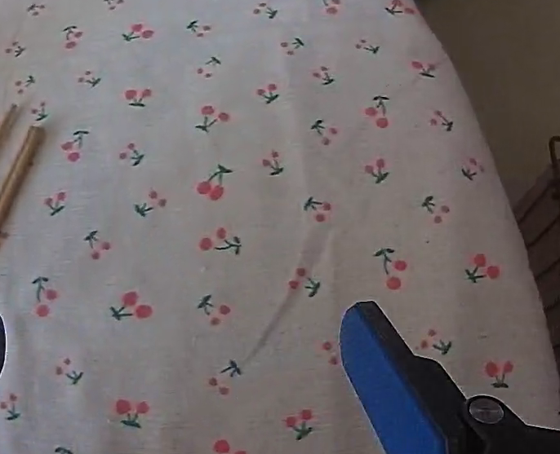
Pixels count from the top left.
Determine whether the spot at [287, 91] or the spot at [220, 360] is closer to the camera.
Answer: The spot at [220, 360]
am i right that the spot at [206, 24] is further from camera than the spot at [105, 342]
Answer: Yes
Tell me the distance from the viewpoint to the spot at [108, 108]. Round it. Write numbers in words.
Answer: Twenty-four centimetres
